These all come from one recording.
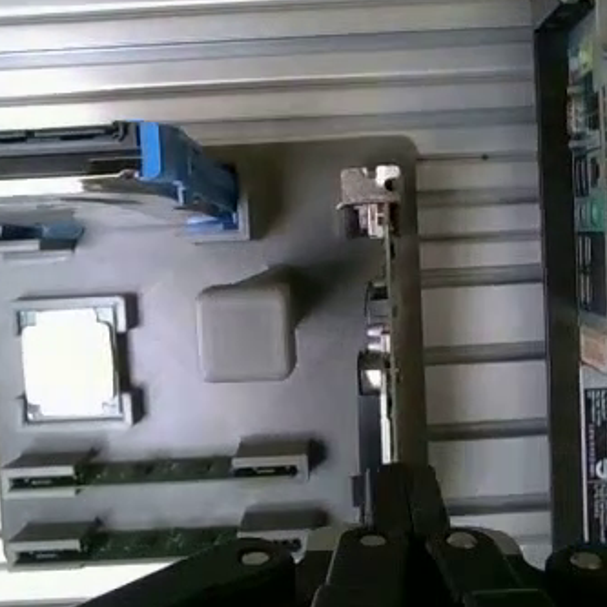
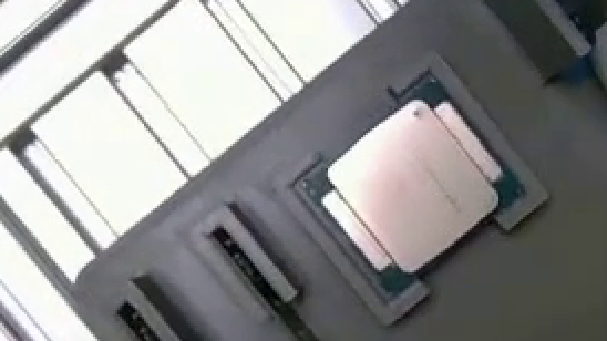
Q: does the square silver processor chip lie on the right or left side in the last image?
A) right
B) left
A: A) right
